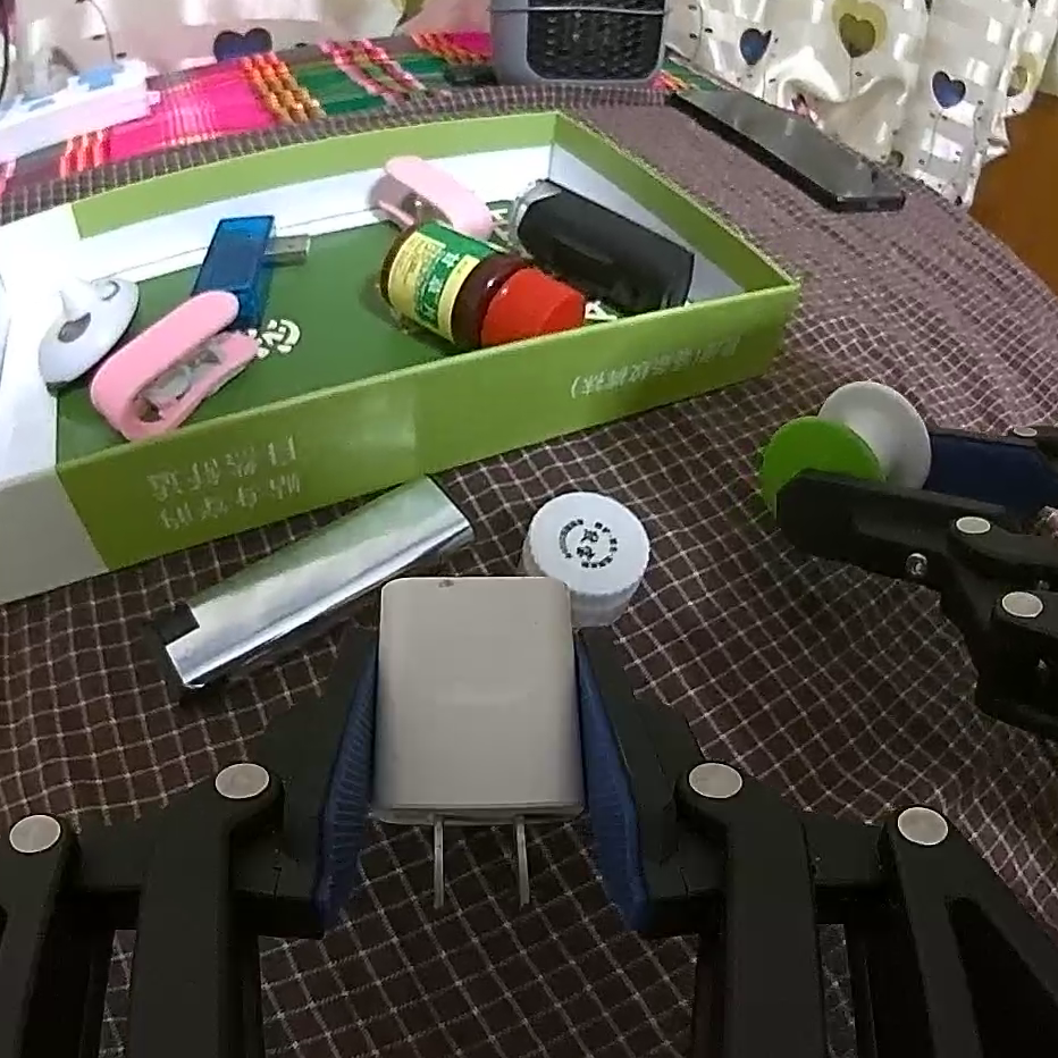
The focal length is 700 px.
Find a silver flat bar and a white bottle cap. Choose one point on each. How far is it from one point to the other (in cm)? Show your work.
Silver flat bar: pixel (315, 597), depth ≈ 14.2 cm
White bottle cap: pixel (588, 548), depth ≈ 14.4 cm
Offset in the image plane ≈ 5.8 cm
Depth offset = 14.4 − 14.2 = 0.2 cm
Total distance = √(offset in the image plane² + depth offset²) = √(5.8² + 0.2²) = 5.8 cm
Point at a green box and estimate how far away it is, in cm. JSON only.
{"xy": [426, 423], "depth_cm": 15.9}
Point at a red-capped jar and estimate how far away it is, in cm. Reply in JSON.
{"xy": [472, 287], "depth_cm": 18.4}
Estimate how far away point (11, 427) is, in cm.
17.8
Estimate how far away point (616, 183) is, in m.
0.25
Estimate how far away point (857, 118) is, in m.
0.65
